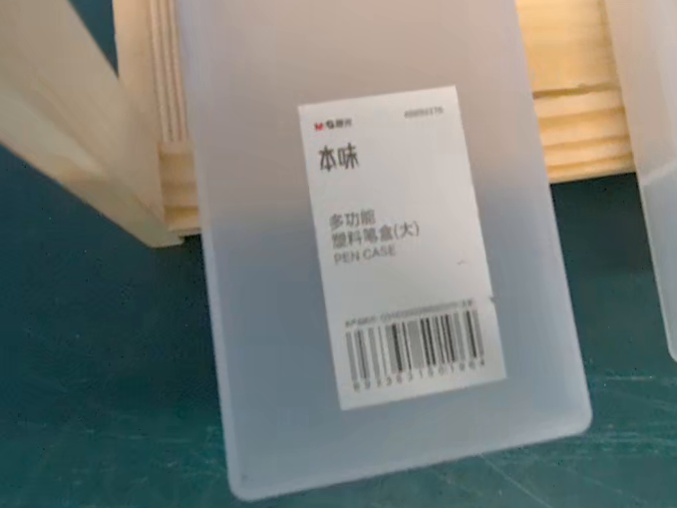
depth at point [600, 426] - 17.5 cm
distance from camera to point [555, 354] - 12.9 cm
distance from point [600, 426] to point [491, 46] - 9.8 cm
